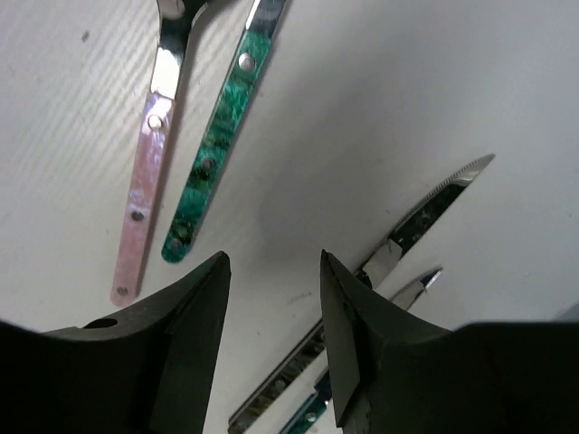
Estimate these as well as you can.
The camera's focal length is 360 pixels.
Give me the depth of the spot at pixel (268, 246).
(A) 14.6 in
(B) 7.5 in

(B) 7.5 in

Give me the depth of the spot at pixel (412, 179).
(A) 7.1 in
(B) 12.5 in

(A) 7.1 in

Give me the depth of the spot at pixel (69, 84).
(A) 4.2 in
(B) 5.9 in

(B) 5.9 in

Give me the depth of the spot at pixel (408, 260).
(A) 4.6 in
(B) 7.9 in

(B) 7.9 in

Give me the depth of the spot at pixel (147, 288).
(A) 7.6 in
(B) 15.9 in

(A) 7.6 in

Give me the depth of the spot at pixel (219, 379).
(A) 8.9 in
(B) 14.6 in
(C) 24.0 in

(A) 8.9 in

